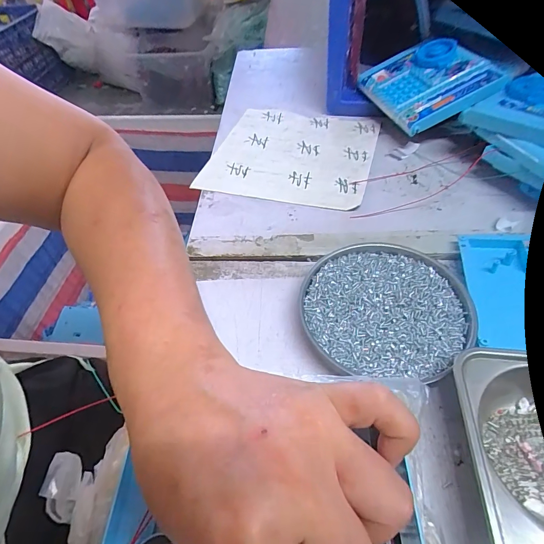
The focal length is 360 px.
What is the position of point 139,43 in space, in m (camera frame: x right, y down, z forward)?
(-0.750, -1.293, 2.037)

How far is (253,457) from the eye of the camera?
0.422 ft

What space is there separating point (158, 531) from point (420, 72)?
1.825ft

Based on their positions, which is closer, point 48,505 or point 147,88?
point 48,505

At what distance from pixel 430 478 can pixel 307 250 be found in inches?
8.46

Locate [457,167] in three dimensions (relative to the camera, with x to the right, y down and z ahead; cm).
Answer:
(22.8, -12.8, 44.2)

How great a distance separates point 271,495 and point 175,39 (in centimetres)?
227.6

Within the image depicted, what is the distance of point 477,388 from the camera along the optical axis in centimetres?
23.1

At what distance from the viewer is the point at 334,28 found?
22.06 inches

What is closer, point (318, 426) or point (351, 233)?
point (318, 426)

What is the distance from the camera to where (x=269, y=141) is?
511 mm

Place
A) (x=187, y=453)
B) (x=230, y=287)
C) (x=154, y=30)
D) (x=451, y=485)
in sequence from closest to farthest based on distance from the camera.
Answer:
(x=187, y=453) < (x=451, y=485) < (x=230, y=287) < (x=154, y=30)

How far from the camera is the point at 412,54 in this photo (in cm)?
50.4

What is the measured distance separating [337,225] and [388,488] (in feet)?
0.92

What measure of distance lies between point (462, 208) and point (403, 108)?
15.9cm

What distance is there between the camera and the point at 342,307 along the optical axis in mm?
310

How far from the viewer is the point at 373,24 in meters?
0.60

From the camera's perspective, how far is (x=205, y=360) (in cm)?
17.6

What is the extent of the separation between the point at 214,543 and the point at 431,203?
0.38 m

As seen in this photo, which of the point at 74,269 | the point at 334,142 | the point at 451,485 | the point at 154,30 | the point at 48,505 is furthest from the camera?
the point at 154,30

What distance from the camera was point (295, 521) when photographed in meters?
0.12

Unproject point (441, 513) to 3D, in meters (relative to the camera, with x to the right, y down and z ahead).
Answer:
(0.104, 0.148, 0.221)
